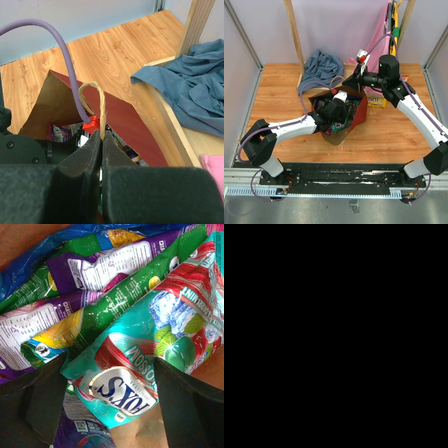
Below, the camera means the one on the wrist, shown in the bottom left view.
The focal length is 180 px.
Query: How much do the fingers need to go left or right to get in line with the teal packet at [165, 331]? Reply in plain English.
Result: Should be 40 millimeters right.
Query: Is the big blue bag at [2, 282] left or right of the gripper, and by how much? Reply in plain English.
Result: Best guess: 92 millimeters left.
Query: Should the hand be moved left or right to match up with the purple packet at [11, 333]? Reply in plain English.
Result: Going by the photo, left.
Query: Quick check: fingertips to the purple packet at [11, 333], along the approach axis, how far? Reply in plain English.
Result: Something like 15 millimeters.
